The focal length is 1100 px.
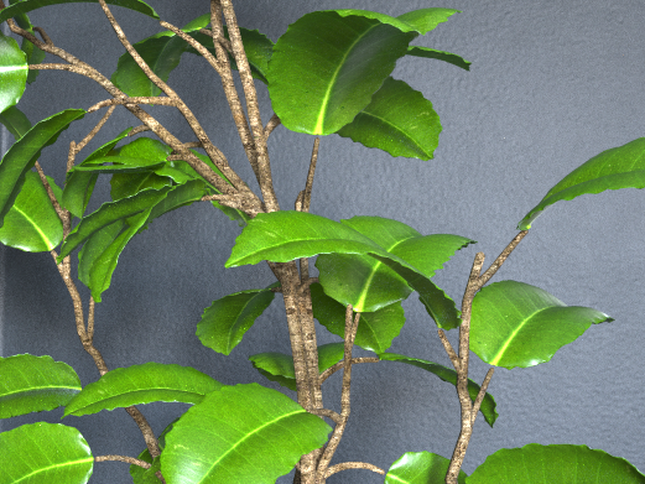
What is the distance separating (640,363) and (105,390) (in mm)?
1295

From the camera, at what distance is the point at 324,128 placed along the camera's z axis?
119cm

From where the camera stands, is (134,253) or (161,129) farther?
(134,253)

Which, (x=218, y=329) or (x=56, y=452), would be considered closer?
(x=56, y=452)

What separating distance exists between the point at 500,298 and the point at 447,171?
3.34 feet

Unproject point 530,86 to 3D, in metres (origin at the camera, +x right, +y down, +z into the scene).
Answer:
(0.40, -0.30, 2.23)

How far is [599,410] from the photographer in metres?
2.17

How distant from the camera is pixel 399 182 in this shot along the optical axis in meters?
2.25

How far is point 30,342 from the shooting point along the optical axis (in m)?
2.31

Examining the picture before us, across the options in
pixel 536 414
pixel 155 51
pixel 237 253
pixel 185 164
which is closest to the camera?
pixel 237 253

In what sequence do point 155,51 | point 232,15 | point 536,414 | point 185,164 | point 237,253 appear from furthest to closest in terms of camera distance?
point 536,414 > point 155,51 > point 185,164 > point 232,15 > point 237,253

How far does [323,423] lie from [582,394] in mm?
1264

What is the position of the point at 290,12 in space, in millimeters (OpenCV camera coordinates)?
(-68, -471, 2295)

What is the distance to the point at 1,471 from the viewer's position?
115 centimetres

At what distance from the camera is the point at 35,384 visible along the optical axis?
140 cm

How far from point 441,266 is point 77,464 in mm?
465

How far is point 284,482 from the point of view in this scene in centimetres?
223

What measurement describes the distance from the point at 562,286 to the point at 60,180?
1059 mm

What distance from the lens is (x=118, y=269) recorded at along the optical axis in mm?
2301

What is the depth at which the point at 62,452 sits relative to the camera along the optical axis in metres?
1.22

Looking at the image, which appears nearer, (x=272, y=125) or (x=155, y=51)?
(x=272, y=125)

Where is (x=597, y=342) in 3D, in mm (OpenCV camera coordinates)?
(527, 195, 2183)

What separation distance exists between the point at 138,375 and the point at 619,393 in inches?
49.0
